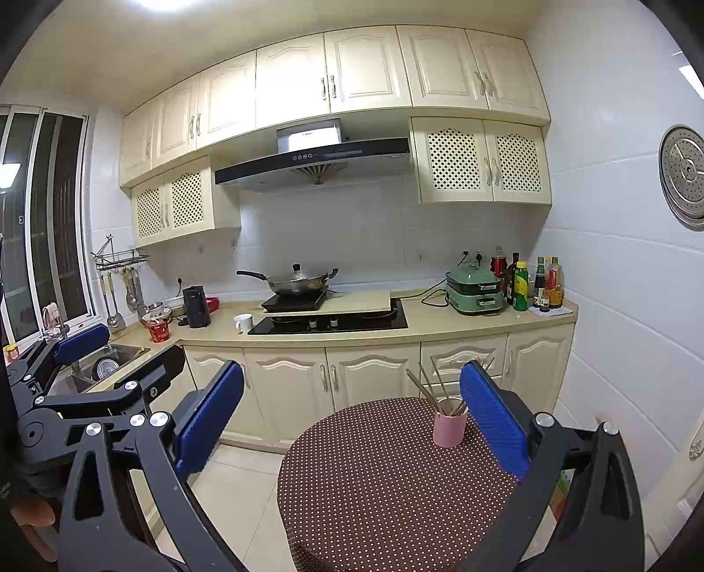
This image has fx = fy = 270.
Pixel (416, 343) — depth?
a) 0.2 m
b) 0.4 m
c) 0.6 m
d) 1.1 m
d
Pixel (310, 272) — depth?
a) 1.4 m
b) 0.8 m
a
Pixel (526, 370) — depth?
a) 4.1 m
b) 1.1 m
c) 2.1 m
b
Pixel (507, 187) — depth?
a) 0.6 m
b) 1.1 m
c) 0.1 m
d) 0.3 m
b
Pixel (174, 223) — depth?
a) 0.7 m
b) 1.4 m
b
Pixel (246, 240) — depth?
a) 1.7 m
b) 1.0 m
a
